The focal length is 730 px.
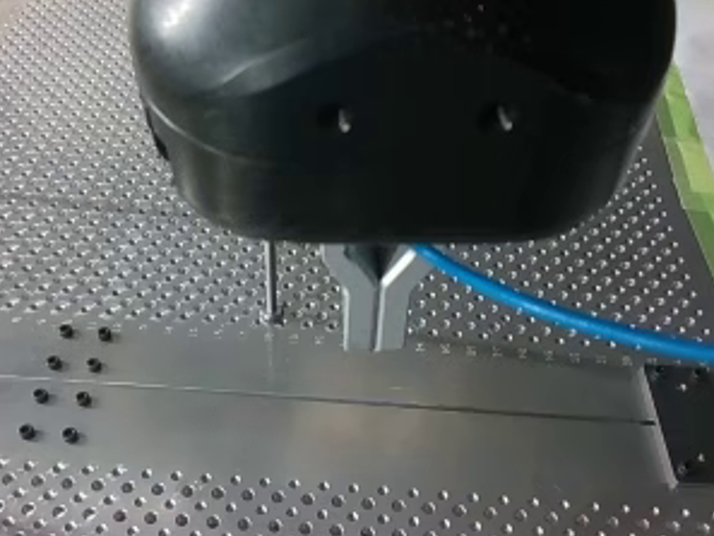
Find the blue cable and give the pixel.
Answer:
[570,320]

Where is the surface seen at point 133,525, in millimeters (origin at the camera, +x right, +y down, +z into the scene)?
(-143, 165, 459)

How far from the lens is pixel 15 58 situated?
0.822 metres

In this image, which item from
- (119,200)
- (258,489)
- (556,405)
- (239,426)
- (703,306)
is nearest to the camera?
(258,489)

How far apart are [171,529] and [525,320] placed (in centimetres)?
31.8

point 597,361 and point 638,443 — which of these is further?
point 597,361

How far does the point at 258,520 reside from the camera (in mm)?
468

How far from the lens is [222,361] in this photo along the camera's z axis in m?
0.553

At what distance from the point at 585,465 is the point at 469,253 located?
0.212m

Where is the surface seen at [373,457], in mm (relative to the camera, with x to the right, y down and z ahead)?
(12, 132, 507)

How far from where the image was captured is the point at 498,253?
65.7 cm

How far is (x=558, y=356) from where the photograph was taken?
58.1 centimetres

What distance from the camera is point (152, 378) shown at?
538 mm

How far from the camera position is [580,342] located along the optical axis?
0.593 m

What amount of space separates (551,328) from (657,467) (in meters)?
0.132

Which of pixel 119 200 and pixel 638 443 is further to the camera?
pixel 119 200

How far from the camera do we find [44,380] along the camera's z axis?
1.736 ft

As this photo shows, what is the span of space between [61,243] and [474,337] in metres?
0.362
